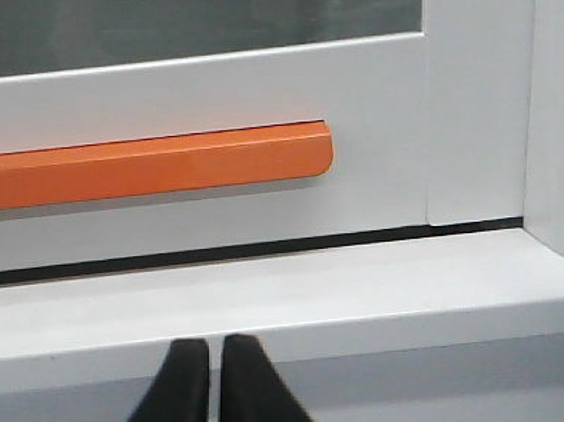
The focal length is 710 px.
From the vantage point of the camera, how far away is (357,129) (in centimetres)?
39.6

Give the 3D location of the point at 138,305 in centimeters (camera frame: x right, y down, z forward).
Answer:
(-7.9, 5.2, 38.4)

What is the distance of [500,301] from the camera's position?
1.267 feet

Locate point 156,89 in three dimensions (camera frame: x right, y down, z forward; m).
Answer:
(-0.066, -0.065, 0.372)

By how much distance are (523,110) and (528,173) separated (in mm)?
38

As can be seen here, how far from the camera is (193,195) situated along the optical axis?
0.399 metres

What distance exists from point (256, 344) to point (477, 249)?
1.095 ft

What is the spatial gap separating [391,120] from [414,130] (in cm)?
1.5

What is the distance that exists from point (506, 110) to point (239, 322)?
189mm

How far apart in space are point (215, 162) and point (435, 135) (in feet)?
0.413

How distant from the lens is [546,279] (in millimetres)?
399

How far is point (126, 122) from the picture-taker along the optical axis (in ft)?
1.235

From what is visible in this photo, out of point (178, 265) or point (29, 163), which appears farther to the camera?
point (178, 265)

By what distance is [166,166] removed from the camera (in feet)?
1.212

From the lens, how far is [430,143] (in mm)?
408

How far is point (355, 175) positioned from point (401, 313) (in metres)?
0.083

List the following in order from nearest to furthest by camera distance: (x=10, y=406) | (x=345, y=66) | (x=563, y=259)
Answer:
(x=10, y=406)
(x=345, y=66)
(x=563, y=259)

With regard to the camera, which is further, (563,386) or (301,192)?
(301,192)

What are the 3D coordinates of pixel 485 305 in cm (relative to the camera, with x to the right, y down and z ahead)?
(10.6, 4.9, 38.4)

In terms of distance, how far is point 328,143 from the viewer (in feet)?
1.240

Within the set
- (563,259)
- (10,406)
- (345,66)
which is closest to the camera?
(10,406)

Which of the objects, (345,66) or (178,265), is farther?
(178,265)

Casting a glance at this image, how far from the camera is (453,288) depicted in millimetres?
394
